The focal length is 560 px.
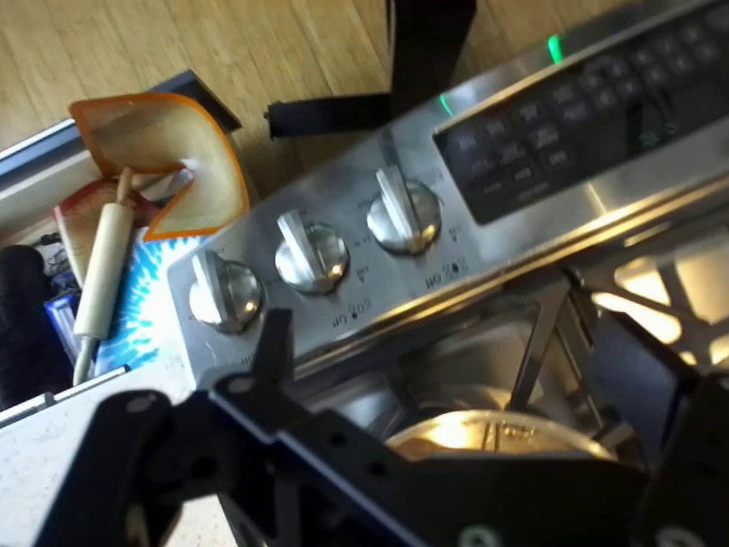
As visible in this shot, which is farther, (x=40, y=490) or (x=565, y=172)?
(x=40, y=490)

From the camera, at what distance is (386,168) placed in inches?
15.36

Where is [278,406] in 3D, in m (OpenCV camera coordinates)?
(-0.017, 0.026, 0.109)

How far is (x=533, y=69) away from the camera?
401mm

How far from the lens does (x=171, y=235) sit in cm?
102.8

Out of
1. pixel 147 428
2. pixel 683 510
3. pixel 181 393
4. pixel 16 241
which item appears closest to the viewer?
pixel 683 510

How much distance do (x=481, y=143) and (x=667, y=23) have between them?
14.8 centimetres

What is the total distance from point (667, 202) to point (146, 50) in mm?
1342

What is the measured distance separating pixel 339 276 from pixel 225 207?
2.334 feet

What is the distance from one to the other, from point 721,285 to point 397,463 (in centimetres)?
38.0

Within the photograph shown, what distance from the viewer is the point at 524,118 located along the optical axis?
1.297 ft

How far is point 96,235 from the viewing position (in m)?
1.13

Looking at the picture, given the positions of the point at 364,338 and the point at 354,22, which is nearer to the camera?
the point at 364,338

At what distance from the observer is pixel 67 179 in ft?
3.58

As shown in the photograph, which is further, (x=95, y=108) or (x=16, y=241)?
(x=16, y=241)

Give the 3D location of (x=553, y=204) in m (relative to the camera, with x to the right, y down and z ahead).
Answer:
(0.127, -0.046, 0.383)

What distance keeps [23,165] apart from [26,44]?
0.60 metres

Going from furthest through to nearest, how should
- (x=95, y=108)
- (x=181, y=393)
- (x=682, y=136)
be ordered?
(x=95, y=108), (x=181, y=393), (x=682, y=136)

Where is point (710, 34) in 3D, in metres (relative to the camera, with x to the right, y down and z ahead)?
(0.230, -0.160, 0.385)

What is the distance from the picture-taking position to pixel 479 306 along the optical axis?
386 mm

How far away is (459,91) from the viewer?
0.41m

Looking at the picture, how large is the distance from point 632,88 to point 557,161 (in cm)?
7.0

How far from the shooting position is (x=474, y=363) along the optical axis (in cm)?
39.7
